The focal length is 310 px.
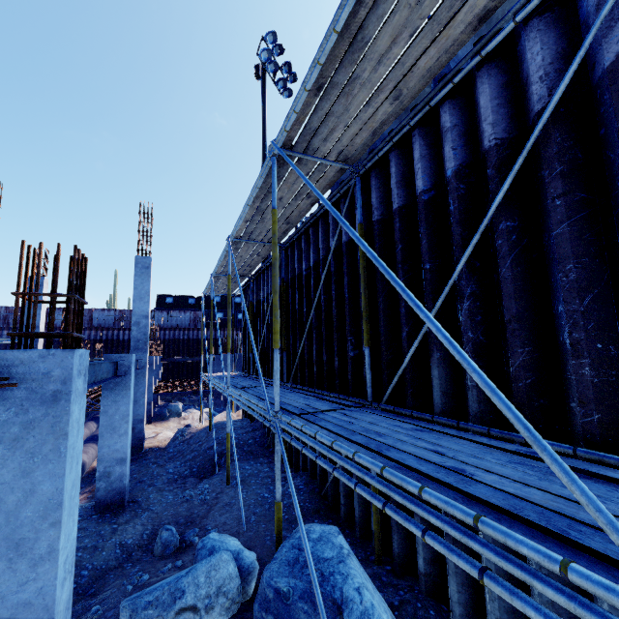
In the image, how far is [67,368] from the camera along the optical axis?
310cm

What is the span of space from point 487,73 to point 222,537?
6.58m

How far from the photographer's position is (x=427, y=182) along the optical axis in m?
4.03

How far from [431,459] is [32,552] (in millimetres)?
3633

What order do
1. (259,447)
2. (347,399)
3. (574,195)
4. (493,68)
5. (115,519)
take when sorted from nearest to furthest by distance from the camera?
(574,195) < (493,68) < (347,399) < (115,519) < (259,447)

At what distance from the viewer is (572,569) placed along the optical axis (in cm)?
108

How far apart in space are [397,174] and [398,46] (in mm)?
1558

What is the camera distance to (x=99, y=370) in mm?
5609

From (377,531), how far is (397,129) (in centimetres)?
577

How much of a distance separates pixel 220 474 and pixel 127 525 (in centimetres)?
231

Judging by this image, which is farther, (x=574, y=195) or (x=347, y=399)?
(x=347, y=399)

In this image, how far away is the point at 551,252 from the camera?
268 cm

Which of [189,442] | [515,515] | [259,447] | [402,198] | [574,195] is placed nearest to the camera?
[515,515]

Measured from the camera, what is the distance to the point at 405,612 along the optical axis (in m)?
3.59

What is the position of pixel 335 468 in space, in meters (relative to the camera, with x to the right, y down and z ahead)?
(0.22, 1.36, 2.65)

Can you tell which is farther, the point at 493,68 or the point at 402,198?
the point at 402,198

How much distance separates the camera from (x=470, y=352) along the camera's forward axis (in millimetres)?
3320

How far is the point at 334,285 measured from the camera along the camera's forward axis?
6.21m

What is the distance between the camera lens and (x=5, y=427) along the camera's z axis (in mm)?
2854

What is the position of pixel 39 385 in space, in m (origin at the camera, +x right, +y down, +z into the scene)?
(-2.61, 0.73, 2.99)

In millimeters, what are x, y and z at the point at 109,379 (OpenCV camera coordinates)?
(-3834, 1346, 5941)

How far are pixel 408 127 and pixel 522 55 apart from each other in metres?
1.38

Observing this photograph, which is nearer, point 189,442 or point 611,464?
point 611,464
